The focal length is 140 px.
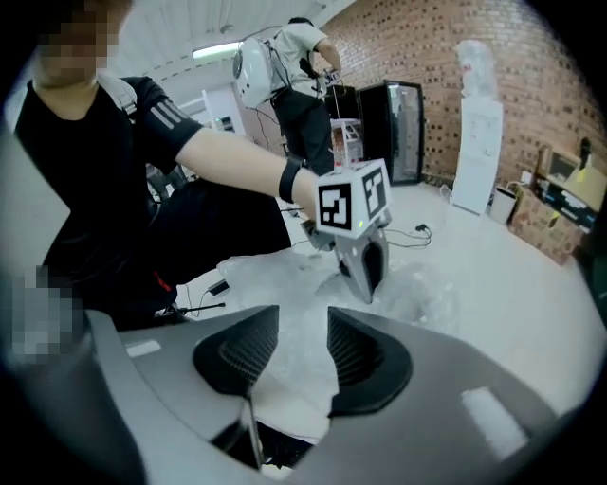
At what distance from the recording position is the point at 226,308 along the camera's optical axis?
60.3cm

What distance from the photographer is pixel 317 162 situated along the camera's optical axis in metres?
0.82

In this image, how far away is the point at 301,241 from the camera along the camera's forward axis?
0.93 metres

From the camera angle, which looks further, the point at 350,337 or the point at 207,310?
the point at 207,310

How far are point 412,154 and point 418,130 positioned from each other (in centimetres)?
27.0

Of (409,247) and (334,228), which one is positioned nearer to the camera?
(334,228)

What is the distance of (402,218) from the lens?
885 mm

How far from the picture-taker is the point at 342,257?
0.18m

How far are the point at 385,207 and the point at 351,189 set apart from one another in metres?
0.07

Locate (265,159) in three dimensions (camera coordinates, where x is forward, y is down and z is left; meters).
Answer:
(0.217, -0.130, 0.065)

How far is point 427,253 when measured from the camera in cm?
60.5

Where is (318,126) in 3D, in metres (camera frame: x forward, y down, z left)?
(0.698, -0.638, -0.080)

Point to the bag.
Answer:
[269, 283]

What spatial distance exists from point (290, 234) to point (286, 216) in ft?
0.98

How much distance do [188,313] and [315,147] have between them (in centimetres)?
116.8

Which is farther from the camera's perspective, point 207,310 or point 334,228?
point 207,310

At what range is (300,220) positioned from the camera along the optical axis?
1.16 meters

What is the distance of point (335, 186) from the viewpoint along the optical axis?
0.489ft
